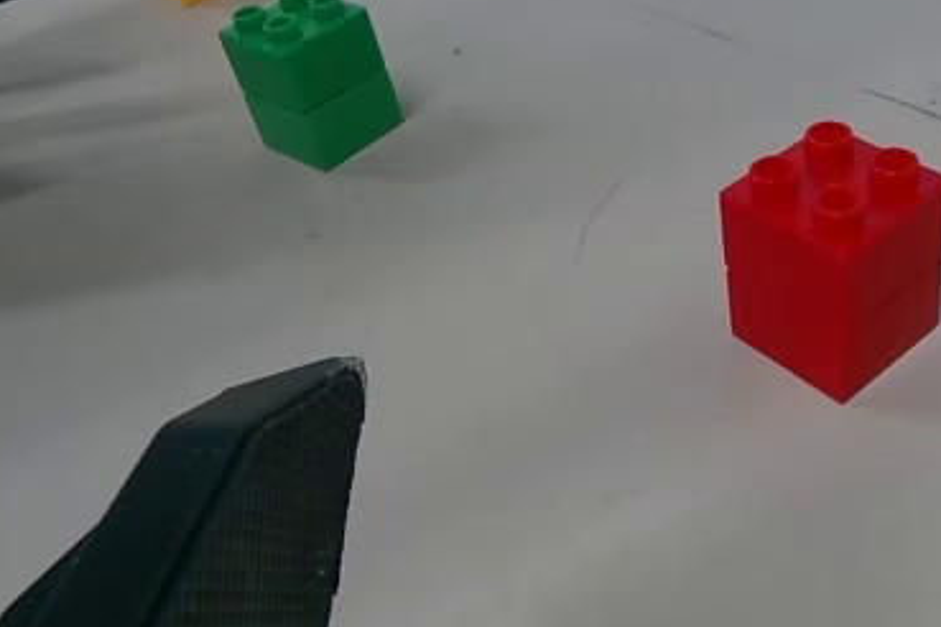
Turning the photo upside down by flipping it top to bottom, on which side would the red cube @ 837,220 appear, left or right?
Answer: right
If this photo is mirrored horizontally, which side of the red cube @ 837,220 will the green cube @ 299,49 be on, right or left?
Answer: right
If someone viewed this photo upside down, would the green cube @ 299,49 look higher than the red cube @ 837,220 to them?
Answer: no
